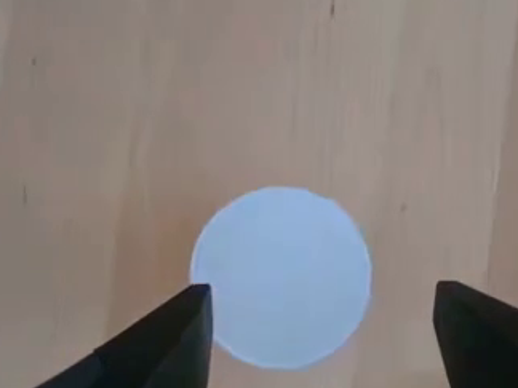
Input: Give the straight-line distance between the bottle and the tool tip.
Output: around 0.8 inches
